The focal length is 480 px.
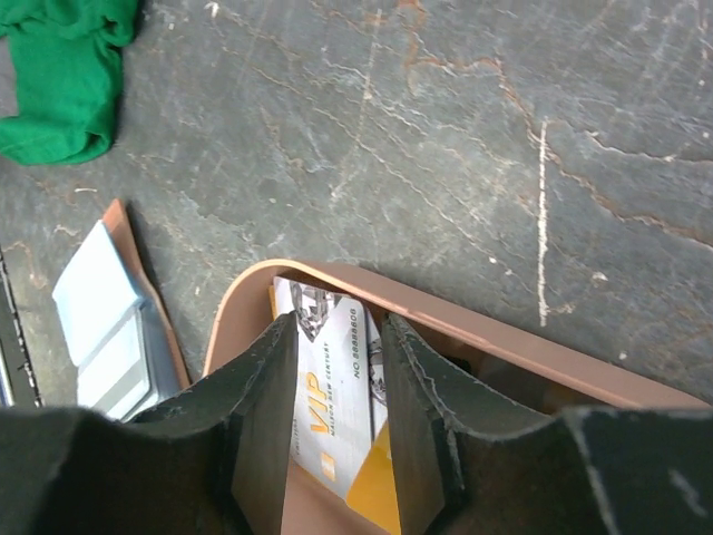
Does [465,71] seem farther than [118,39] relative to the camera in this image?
No

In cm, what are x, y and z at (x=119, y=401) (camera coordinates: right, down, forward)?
(-13.7, 7.8, 27.4)

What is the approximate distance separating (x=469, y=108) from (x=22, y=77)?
0.429 m

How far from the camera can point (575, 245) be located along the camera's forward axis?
15.7 centimetres

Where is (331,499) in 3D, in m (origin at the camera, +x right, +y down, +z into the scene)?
(-0.010, 0.097, 0.199)

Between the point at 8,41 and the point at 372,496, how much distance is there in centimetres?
49.9

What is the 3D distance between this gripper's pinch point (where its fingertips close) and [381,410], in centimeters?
4.3

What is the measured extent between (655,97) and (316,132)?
13.2 centimetres

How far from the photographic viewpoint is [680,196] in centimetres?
14.1

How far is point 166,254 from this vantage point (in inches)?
11.40

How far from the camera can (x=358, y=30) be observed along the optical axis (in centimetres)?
20.9

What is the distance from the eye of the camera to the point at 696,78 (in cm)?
13.9

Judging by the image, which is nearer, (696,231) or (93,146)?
(696,231)

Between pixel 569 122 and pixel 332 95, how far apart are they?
0.104 metres

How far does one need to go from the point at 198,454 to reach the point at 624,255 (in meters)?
0.142

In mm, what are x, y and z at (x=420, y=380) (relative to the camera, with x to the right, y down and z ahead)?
(12, 21, 92)

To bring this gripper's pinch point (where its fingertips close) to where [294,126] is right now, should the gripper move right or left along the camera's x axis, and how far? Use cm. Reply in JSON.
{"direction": "left", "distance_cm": 2.4}

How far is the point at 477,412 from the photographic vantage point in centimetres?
7.5

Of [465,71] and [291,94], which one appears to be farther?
[291,94]

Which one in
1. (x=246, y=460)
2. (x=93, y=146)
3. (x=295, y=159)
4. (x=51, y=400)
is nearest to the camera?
(x=246, y=460)

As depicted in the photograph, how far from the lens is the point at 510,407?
7.8 cm

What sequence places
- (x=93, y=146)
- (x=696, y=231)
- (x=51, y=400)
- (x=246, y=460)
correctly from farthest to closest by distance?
(x=51, y=400) > (x=93, y=146) > (x=696, y=231) > (x=246, y=460)

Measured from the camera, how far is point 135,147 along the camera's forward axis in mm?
313

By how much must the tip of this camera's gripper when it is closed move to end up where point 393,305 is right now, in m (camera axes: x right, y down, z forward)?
(0.017, -0.005, 0.003)

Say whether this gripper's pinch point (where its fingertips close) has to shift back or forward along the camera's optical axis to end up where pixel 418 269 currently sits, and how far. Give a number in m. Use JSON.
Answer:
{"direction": "forward", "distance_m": 0.040}

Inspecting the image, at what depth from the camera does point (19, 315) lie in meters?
0.420
